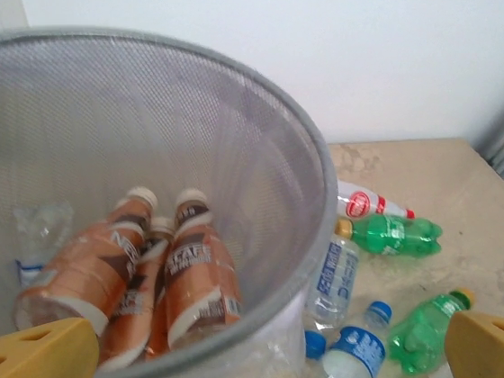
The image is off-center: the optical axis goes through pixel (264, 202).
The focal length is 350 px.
1. Could you work out the 3D offset from the gripper's fingertips to the brown bottle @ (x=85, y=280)? Three numbers please, in centimetres, along the camera axes: x right, y down, z forward.
(-12.0, 1.8, 13.8)
